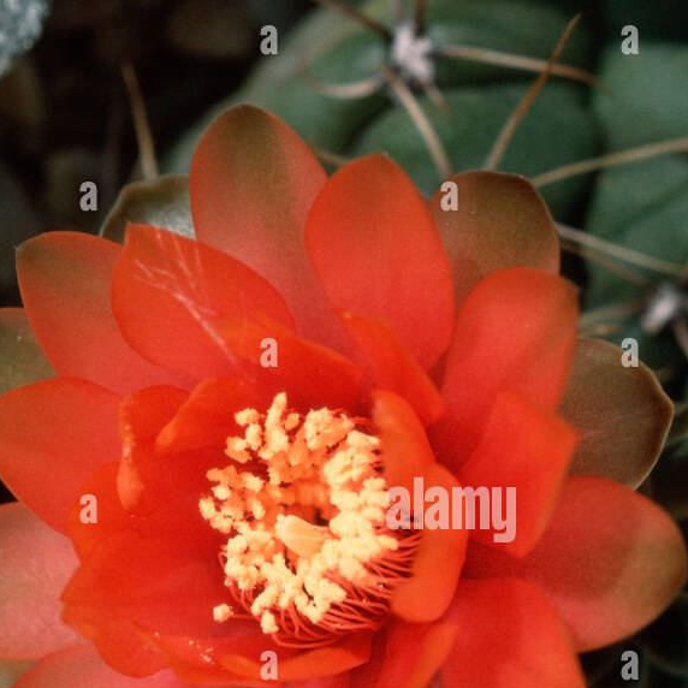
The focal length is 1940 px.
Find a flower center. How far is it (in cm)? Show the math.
Location: (304, 526)
Opposite edges: (279, 395), (330, 638)
Span in the image = sqrt((330 - 279)^2 + (638 - 395)^2) = 248 px
Physical span ≈ 1.6 cm
Distance = focal length * physical span / span in the image = 1940 * 1.6 / 248 = 12.5 cm
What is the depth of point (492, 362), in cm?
11.4
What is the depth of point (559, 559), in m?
0.115
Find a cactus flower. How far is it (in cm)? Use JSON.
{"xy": [301, 532], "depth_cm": 12.0}
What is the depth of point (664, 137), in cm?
14.8
